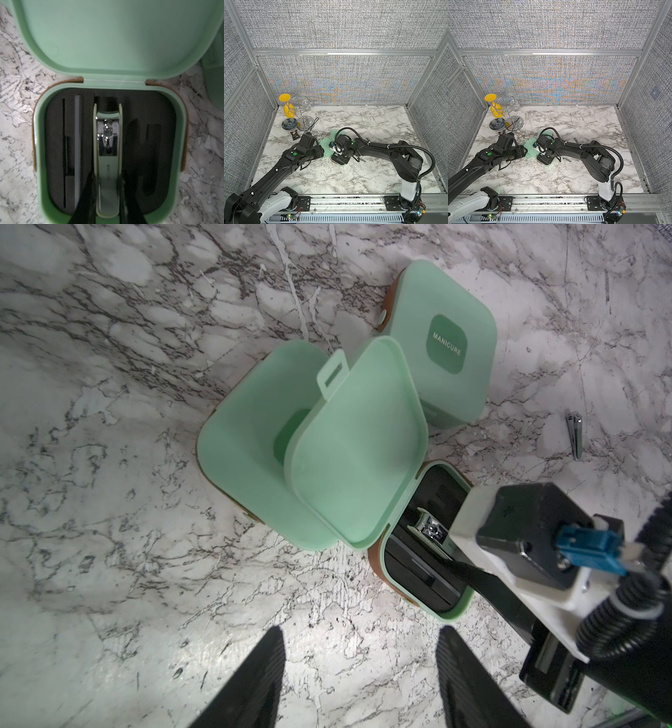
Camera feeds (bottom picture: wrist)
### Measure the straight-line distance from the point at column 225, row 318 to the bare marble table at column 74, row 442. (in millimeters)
~110 mm.

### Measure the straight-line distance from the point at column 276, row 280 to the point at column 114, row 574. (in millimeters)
~203 mm.

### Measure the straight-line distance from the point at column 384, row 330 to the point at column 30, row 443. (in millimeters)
~223 mm.

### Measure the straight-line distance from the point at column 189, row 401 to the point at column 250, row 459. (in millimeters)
~56 mm.

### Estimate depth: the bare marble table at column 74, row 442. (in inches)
~6.4 in.

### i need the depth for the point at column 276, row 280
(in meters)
~0.205 m.

